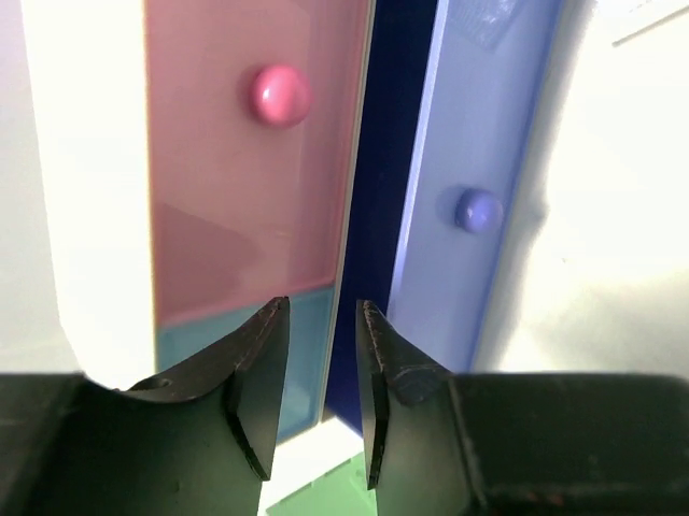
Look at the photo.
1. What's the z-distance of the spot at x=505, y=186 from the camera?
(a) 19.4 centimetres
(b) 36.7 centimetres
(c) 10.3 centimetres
a
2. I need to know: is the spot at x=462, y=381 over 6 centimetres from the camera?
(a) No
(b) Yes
a
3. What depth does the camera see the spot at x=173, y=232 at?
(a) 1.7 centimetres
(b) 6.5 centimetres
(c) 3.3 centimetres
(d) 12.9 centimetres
d
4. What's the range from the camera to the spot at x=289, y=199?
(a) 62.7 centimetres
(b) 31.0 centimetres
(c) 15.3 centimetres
c
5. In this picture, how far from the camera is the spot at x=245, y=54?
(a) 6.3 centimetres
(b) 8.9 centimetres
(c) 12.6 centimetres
c
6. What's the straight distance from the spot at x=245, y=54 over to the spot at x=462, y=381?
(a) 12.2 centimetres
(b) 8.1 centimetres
a
